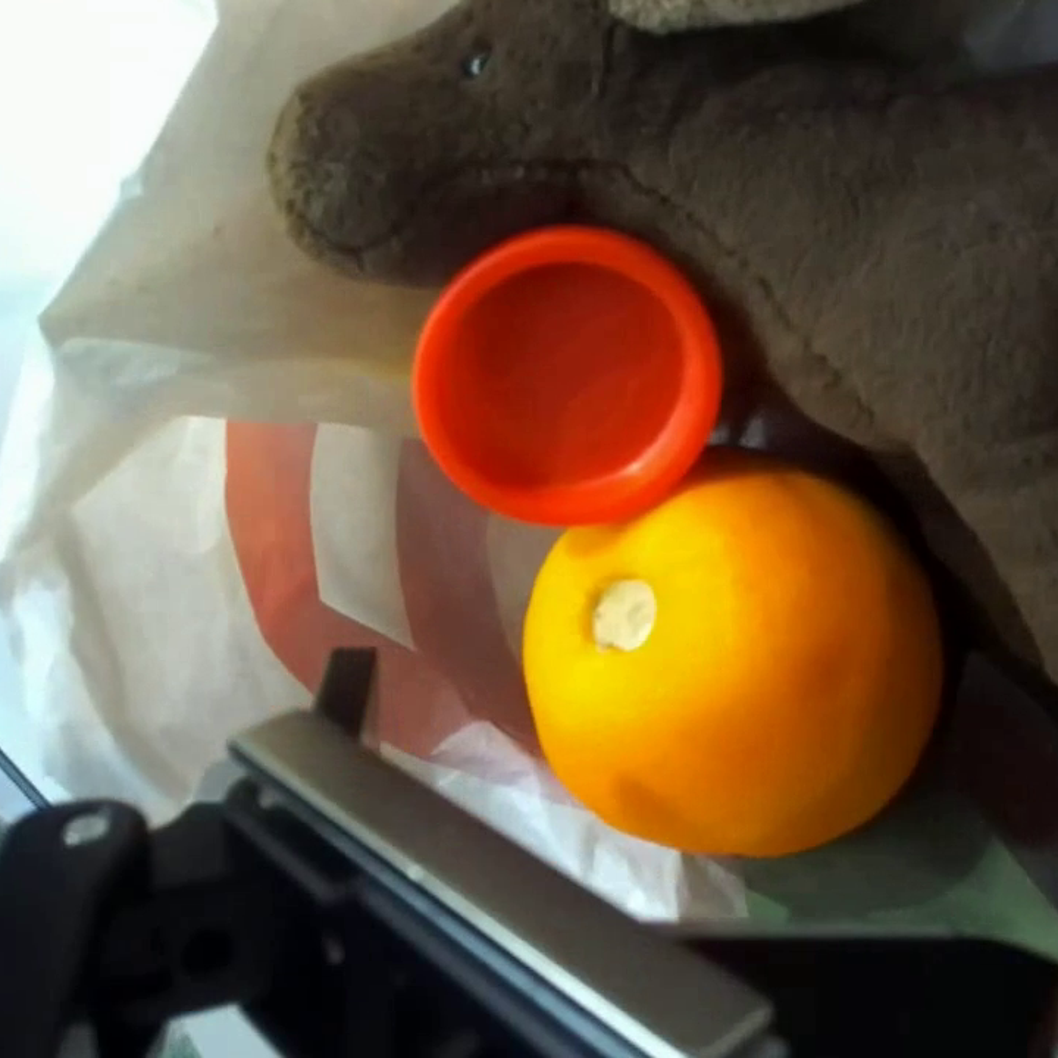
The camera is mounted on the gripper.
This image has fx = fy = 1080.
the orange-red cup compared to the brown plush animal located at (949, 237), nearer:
The brown plush animal.
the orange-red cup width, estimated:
0.049 m.
